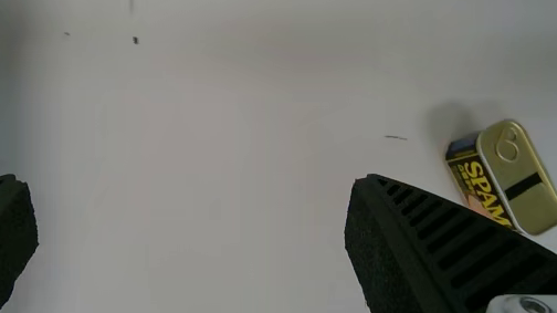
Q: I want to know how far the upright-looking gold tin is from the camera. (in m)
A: about 0.362 meters
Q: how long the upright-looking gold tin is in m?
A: about 0.094 meters
